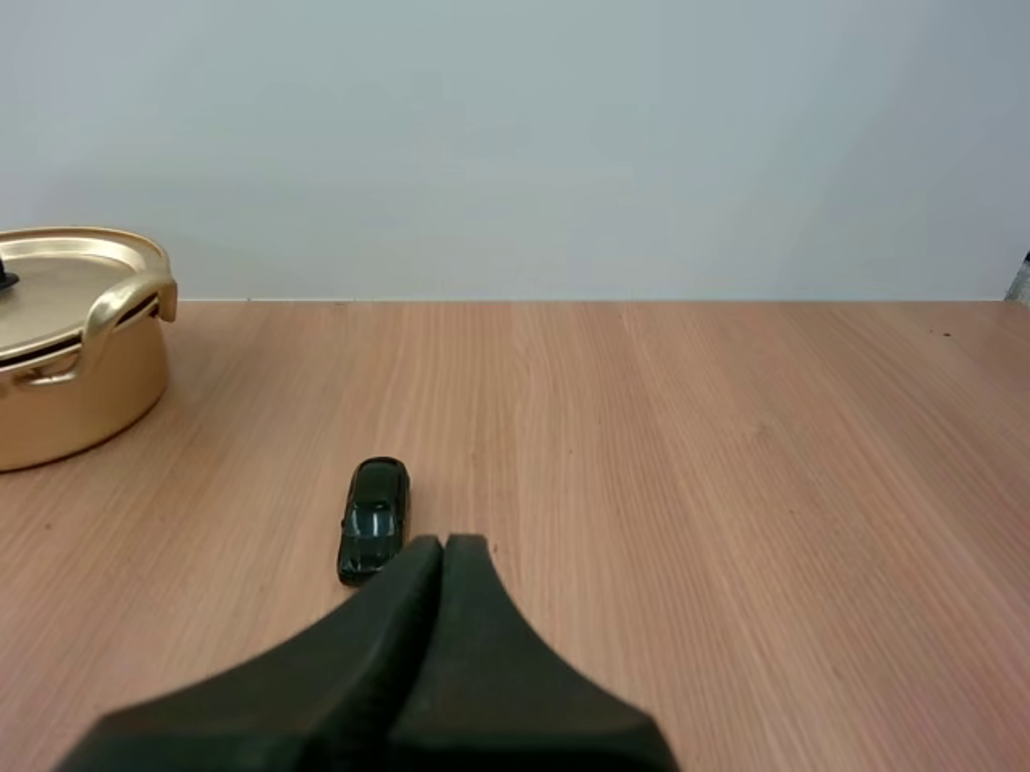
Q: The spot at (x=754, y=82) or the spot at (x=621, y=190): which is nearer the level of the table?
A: The spot at (x=621, y=190).
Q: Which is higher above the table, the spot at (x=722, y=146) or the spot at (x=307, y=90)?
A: The spot at (x=307, y=90).
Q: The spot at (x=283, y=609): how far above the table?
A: 0.0 centimeters.
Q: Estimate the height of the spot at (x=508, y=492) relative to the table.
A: 0.0 centimeters.
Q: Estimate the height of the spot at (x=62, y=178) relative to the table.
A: 9.4 centimeters.
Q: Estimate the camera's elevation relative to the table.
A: 22.2 centimeters.
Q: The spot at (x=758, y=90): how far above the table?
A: 15.5 centimeters.
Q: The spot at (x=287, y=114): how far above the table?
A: 13.7 centimeters.
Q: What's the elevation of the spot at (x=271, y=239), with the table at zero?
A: 5.0 centimeters.
